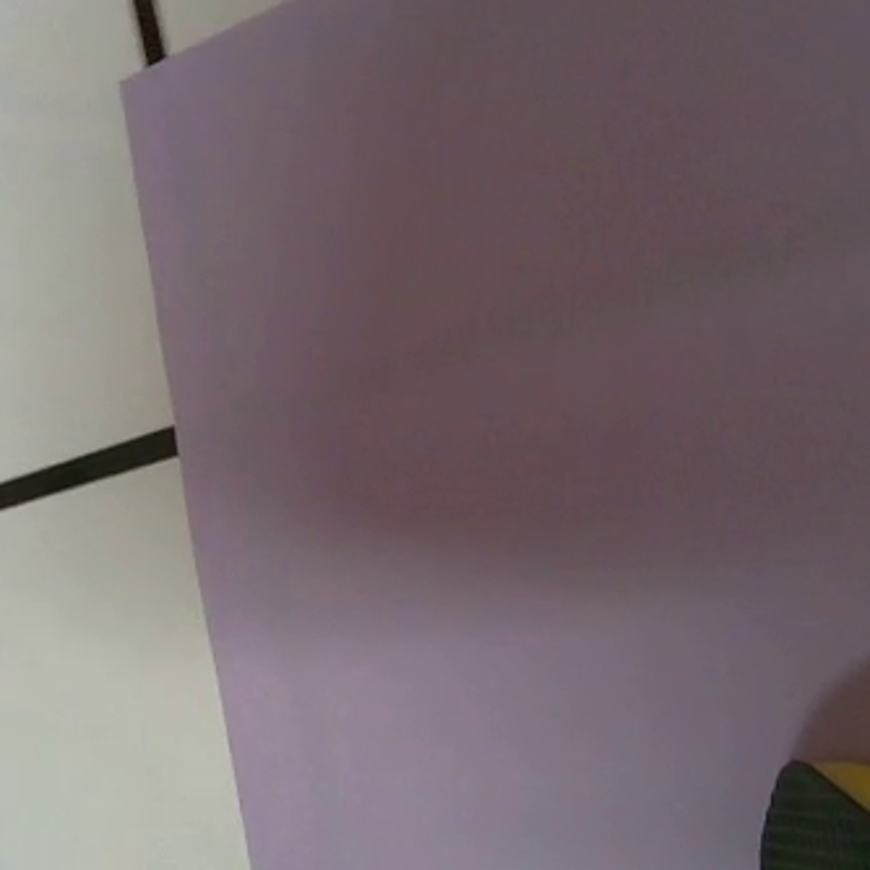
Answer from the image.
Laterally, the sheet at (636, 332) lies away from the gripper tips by 2.5cm right.
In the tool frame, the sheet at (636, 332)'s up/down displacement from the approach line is 3.8cm up.
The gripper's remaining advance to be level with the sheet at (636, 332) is 2.5cm.
